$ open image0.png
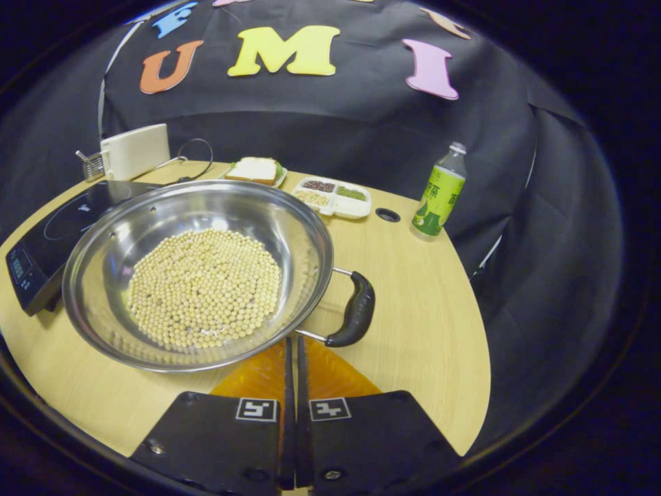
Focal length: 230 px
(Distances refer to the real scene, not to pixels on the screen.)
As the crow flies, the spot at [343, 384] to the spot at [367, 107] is 72.4cm.
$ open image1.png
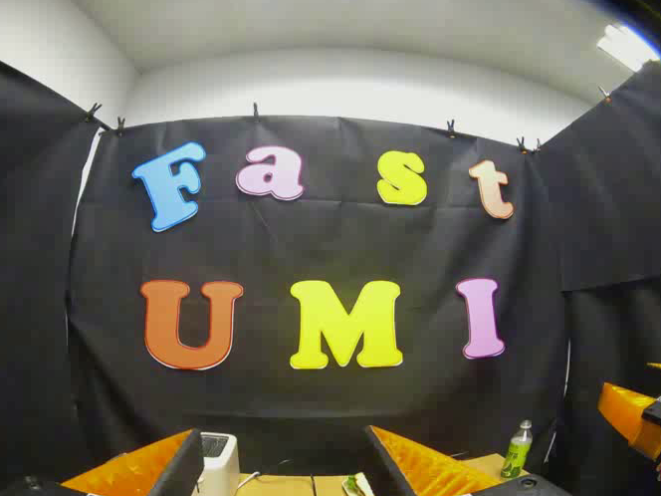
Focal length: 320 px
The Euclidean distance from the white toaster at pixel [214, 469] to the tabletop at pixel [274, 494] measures 23.4cm.
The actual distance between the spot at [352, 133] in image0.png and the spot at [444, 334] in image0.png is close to 63.6cm.
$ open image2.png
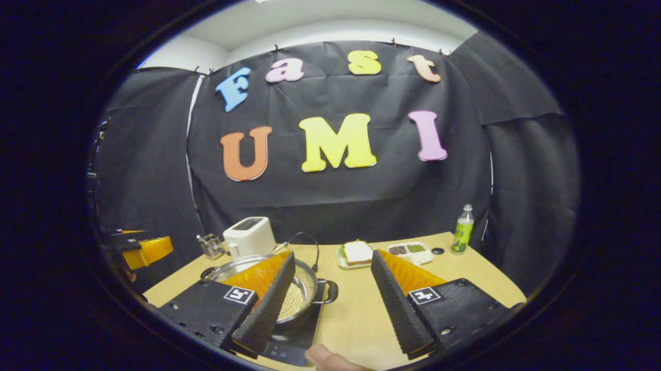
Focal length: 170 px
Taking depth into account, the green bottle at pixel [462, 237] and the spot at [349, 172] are 59.2cm apart.
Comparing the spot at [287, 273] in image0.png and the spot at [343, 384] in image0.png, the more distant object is the spot at [287, 273] in image0.png.
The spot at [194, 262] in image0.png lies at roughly 20.7cm from the camera.
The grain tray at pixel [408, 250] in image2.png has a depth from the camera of 54.3cm.
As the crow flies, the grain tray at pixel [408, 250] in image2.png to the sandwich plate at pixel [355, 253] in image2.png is 20.5cm.
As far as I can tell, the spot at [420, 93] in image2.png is 68.5cm from the camera.
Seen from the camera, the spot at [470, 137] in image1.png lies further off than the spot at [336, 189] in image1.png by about 17.5cm.
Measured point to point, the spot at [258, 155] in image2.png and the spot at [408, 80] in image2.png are 97.1cm apart.
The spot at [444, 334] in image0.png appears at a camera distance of 22.0cm.
